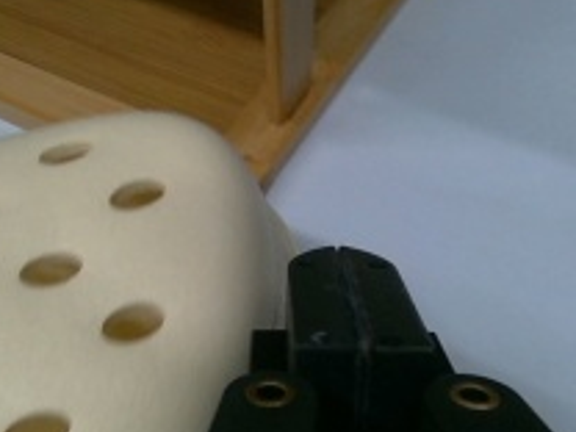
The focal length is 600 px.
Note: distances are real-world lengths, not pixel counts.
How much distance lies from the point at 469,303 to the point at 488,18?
0.417 ft

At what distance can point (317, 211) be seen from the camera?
0.187 m

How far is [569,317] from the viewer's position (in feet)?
0.543

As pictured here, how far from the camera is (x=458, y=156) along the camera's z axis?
0.200 m

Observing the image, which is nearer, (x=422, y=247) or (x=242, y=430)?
(x=242, y=430)

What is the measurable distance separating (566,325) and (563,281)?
14mm

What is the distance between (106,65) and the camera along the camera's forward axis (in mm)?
221

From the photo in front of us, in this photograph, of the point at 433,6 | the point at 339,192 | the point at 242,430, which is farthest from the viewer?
the point at 433,6

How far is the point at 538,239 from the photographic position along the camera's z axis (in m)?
0.180

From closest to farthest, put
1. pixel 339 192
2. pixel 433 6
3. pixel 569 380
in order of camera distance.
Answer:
pixel 569 380, pixel 339 192, pixel 433 6

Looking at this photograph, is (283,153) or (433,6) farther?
(433,6)

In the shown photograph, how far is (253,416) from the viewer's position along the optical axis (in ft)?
0.214

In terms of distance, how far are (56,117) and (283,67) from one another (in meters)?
0.078

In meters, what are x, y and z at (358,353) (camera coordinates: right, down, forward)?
(0.009, 0.017, 0.075)

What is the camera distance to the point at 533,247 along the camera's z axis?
0.587ft

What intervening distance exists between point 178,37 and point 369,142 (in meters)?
0.085

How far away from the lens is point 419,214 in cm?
18.6

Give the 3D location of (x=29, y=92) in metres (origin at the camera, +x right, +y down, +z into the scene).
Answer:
(-0.089, -0.042, 0.206)

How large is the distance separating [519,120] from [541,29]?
0.167 ft

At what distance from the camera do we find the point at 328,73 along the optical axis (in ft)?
0.702

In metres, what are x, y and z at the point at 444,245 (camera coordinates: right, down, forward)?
(0.047, 0.009, 0.180)

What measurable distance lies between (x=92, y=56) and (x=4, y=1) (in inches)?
2.12

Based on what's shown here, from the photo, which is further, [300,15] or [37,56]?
[37,56]
